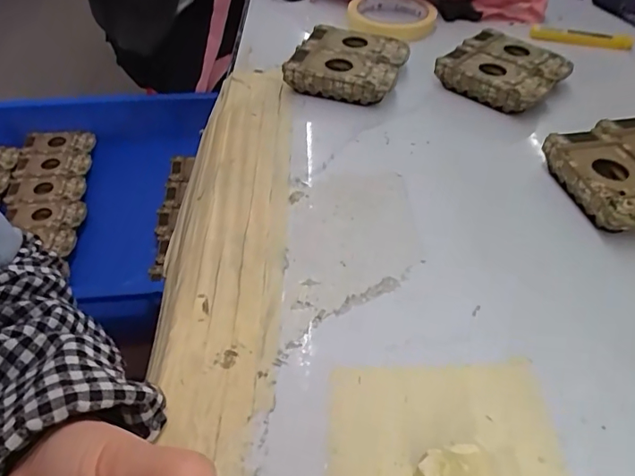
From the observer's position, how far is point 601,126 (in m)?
0.39

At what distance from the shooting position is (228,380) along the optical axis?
0.855 feet

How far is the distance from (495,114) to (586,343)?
0.779ft

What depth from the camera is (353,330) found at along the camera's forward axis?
286 mm

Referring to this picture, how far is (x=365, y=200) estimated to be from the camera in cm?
36.0

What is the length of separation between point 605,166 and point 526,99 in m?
0.10

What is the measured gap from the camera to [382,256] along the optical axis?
322 mm

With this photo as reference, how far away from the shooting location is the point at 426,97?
0.46 meters

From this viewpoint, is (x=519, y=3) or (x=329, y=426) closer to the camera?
(x=329, y=426)

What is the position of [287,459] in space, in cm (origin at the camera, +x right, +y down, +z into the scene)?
(-1.4, 10.2, 23.3)

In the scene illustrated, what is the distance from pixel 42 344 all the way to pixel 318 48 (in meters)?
0.36

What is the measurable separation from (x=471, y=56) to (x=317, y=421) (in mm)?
372

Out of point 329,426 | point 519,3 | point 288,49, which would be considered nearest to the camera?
point 329,426

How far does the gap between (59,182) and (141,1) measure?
0.37m

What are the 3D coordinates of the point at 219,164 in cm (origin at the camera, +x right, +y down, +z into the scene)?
(-7.3, -5.5, 38.0)

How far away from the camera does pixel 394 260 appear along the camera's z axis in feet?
1.04

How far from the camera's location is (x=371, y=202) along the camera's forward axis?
35.9 centimetres

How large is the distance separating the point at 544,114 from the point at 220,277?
325 millimetres

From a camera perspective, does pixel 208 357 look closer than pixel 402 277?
Yes

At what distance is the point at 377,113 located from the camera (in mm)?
436

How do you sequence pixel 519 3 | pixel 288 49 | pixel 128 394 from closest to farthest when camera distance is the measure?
pixel 128 394
pixel 519 3
pixel 288 49

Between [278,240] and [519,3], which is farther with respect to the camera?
[519,3]

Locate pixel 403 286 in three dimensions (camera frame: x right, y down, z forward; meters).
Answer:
(0.052, 0.030, 0.307)
